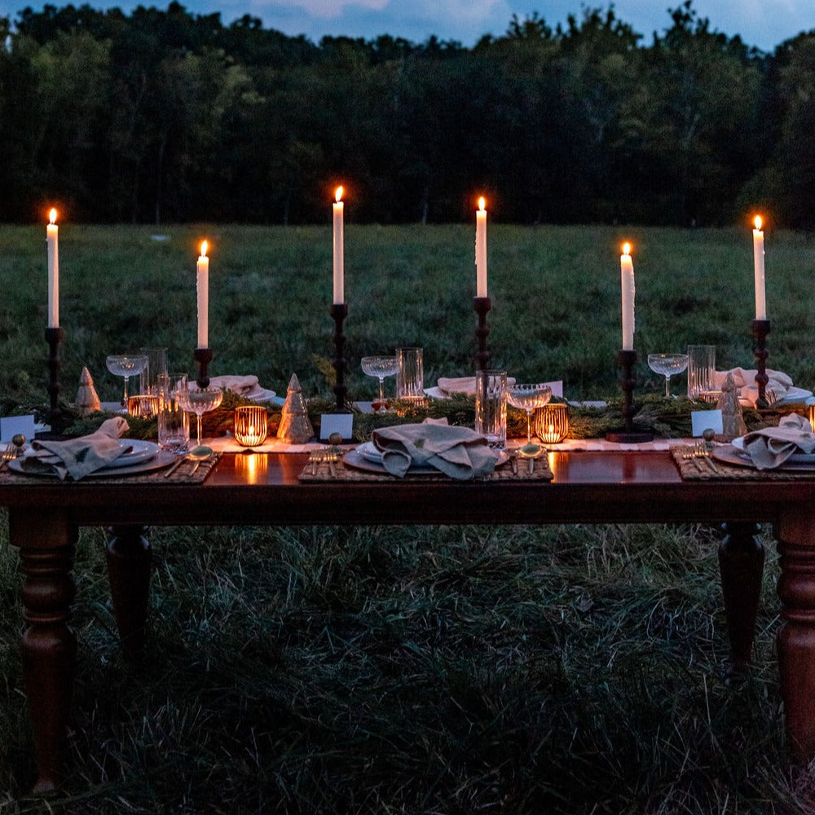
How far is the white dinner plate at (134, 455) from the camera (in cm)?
216.4
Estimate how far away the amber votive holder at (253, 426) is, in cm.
247.9
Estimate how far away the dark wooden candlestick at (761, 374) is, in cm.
279.9
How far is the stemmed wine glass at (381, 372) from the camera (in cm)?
276.1
